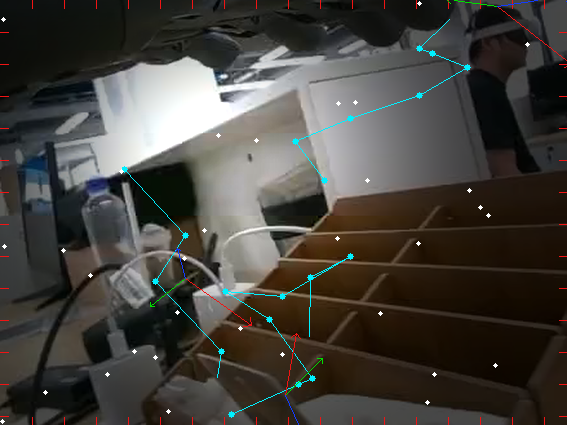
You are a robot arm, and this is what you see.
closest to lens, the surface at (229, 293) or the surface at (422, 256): surface at (422, 256)
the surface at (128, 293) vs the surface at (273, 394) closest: surface at (273, 394)
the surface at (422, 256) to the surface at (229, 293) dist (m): 0.169
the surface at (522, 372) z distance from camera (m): 0.185
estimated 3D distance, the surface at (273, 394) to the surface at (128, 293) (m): 0.283
